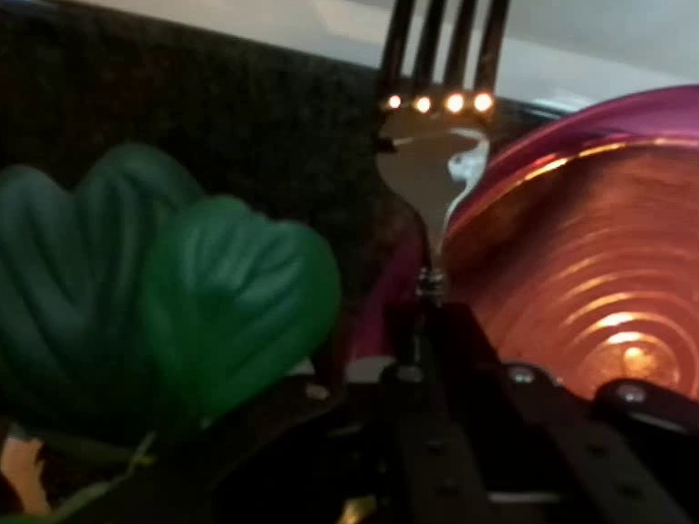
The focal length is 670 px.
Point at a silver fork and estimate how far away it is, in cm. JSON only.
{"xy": [432, 132], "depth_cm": 15.7}
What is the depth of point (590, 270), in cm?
20.0
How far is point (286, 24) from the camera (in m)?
0.205
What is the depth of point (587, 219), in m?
0.196
